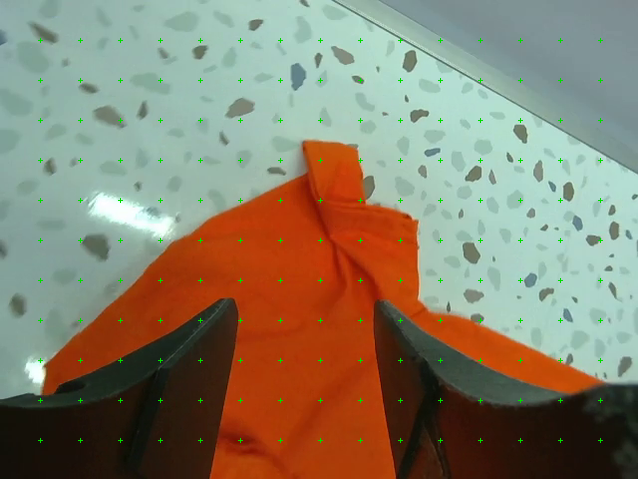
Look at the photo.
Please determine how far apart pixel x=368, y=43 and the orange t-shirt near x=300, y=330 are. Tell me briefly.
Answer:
About 9.4 in.
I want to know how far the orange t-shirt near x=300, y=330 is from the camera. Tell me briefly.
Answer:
11.5 in or so.
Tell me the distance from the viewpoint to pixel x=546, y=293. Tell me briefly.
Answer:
About 14.4 in.
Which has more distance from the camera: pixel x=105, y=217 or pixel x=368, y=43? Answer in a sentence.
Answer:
The more distant is pixel x=368, y=43.
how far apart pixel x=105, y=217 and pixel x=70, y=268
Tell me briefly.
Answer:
~1.6 in
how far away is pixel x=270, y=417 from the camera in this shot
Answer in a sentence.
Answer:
It's about 11.2 in away.
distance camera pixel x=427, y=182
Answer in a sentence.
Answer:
Its depth is about 13.1 in.
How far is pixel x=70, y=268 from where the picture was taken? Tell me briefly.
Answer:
10.0 in.
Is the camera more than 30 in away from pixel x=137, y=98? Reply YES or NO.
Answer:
NO
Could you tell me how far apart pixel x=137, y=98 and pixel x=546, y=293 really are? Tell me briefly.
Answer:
Close to 15.2 in.
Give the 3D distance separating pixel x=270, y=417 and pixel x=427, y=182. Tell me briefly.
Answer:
8.9 in
